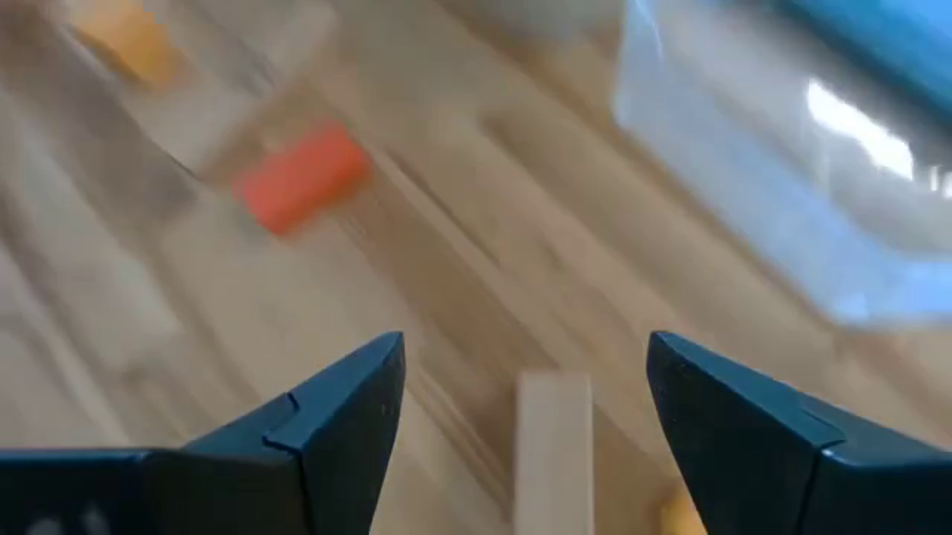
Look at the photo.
Along the tool axis, the orange block near 305,177 sits beyond the tool tip by 150 mm.
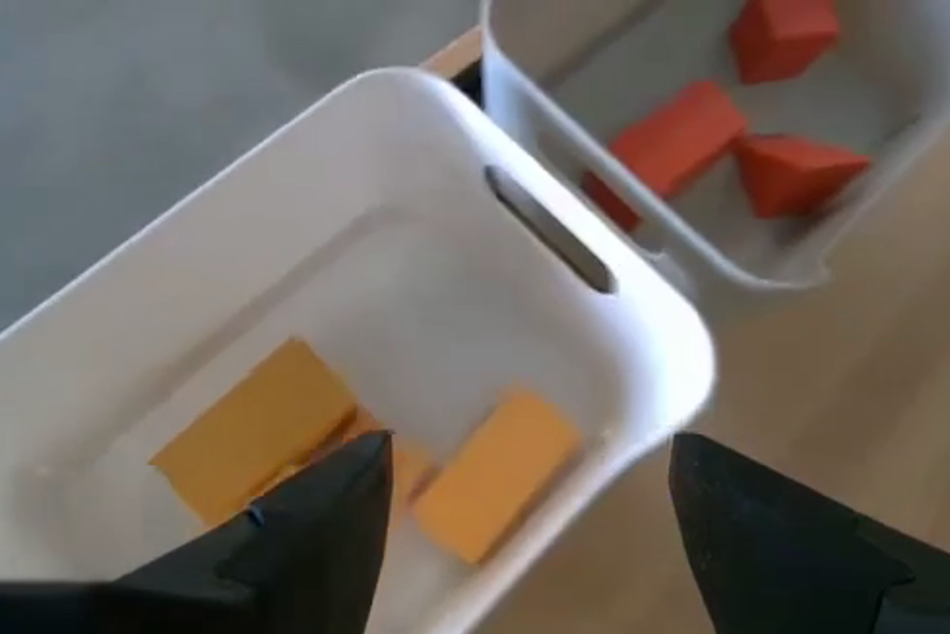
Along the tool axis, the small orange block near 667,148 sits beyond the tool tip by 160 mm.
